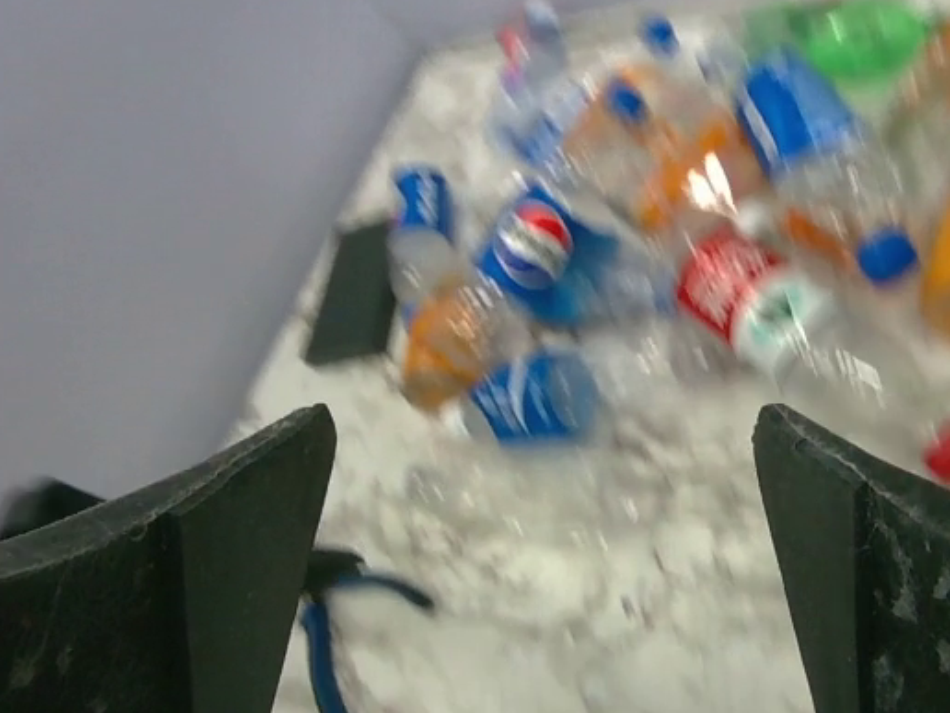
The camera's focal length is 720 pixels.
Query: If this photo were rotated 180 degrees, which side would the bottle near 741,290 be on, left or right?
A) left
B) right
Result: A) left
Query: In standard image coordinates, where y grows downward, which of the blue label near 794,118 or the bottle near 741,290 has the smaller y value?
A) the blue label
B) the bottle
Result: A) the blue label
